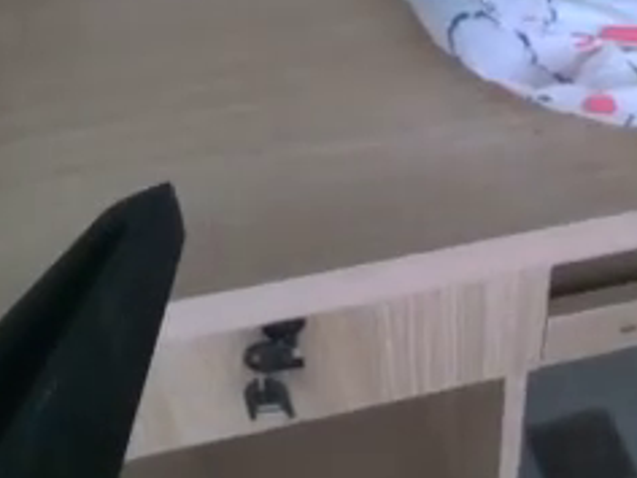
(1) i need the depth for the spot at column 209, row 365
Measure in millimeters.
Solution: 467 mm.
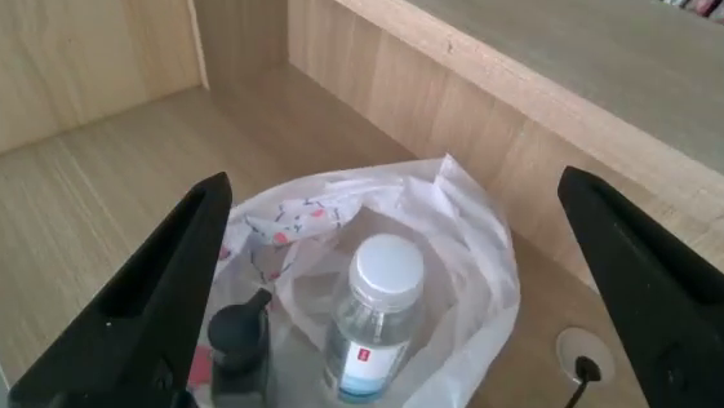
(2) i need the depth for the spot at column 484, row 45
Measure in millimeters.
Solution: 256 mm.
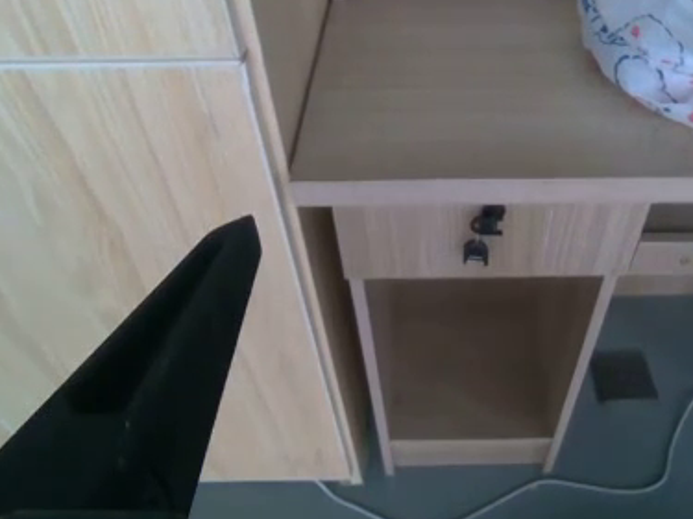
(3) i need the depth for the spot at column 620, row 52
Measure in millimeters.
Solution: 526 mm.
